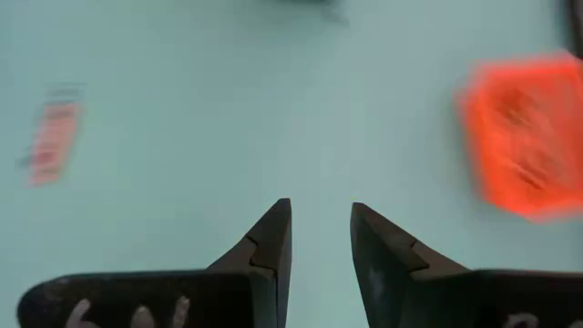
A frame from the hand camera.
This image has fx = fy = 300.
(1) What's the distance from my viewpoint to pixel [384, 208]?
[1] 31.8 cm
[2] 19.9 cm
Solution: 1
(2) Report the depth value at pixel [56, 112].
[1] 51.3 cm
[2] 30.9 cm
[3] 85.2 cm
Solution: 2
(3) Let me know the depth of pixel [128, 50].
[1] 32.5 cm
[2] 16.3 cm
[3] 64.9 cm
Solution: 1
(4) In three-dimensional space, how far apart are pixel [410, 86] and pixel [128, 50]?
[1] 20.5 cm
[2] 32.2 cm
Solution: 2
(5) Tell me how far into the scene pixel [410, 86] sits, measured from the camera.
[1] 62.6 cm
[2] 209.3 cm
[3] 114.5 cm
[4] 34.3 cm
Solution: 4
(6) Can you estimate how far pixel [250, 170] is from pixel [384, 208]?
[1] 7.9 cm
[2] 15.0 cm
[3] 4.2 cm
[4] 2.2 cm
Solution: 2
